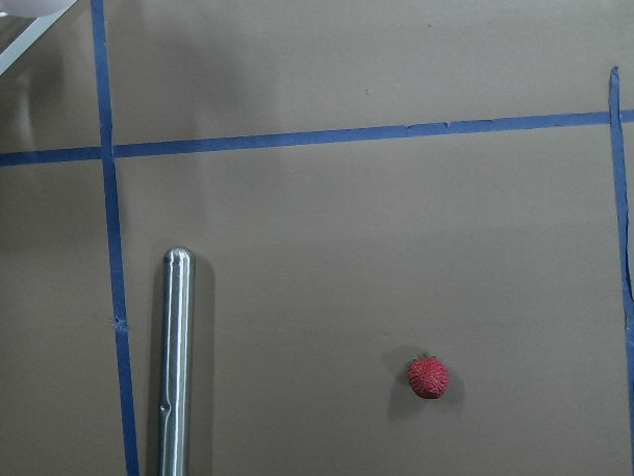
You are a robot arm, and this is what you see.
Where in the image do you see a metal rod, and how far from the camera (in millimetres)? Answer 'n/a' if you can't see it. -> column 176, row 361, 359 millimeters
Check: the point at column 350, row 161 nearer than 200 millimeters to camera? -> No.
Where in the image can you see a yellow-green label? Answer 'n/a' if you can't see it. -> n/a
